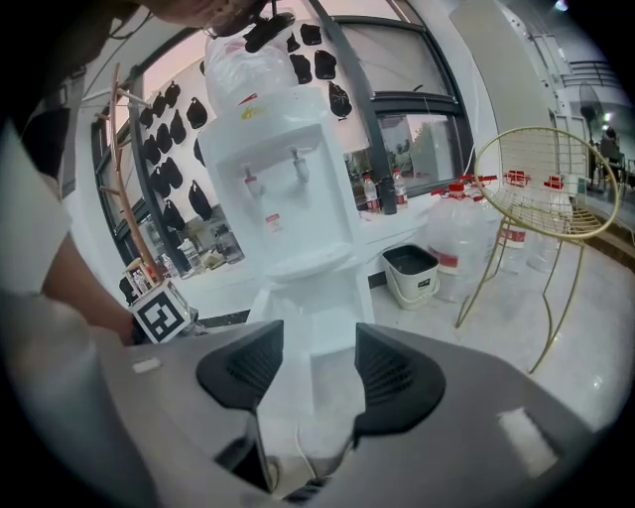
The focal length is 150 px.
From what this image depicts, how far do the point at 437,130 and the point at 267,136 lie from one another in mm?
1470

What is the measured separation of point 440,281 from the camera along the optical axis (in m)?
0.58

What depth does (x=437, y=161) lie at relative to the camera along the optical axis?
3.226 ft

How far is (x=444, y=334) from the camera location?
1.495ft

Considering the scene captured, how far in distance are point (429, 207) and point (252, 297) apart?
3.697 feet

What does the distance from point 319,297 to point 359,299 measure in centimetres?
20.4

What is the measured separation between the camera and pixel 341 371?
0.48 metres

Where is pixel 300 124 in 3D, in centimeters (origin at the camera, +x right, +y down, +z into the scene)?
(-4.4, -26.6, 26.0)

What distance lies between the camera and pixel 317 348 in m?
0.56

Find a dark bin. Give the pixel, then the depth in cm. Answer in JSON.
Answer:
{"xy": [409, 270], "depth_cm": 66.1}

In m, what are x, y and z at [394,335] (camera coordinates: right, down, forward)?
(0.045, 0.053, 0.080)

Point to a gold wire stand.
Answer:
[547,197]

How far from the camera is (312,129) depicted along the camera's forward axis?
0.27 meters

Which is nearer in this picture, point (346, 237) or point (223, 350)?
point (223, 350)

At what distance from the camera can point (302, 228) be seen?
378 millimetres

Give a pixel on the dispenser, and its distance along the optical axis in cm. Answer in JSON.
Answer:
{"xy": [289, 168], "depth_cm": 32.2}

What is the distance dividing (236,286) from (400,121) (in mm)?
1571

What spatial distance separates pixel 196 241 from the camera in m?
1.04

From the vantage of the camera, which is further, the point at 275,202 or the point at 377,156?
the point at 377,156

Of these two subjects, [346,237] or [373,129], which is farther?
[373,129]
